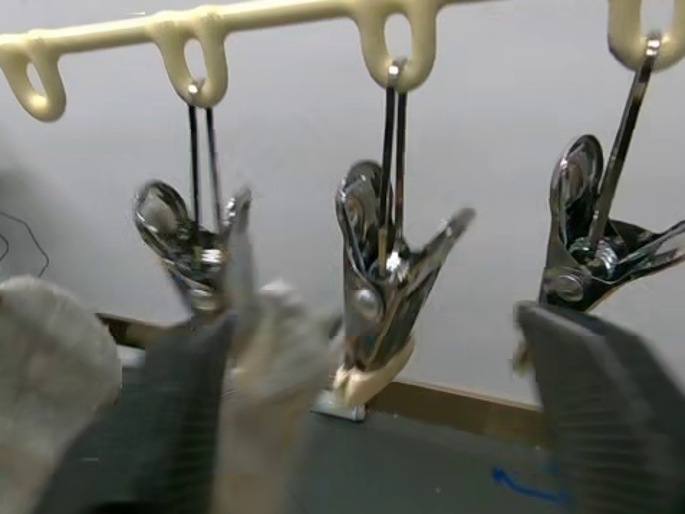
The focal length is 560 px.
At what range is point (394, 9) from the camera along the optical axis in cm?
14.7

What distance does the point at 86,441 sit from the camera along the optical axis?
7.0cm

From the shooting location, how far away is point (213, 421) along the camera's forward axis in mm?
81

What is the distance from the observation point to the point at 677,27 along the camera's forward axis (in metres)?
0.136

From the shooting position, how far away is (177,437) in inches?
2.71

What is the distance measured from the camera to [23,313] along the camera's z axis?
0.614 ft

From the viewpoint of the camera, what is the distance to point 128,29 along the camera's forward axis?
169mm

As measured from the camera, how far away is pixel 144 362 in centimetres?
8.4

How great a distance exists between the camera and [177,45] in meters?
0.166
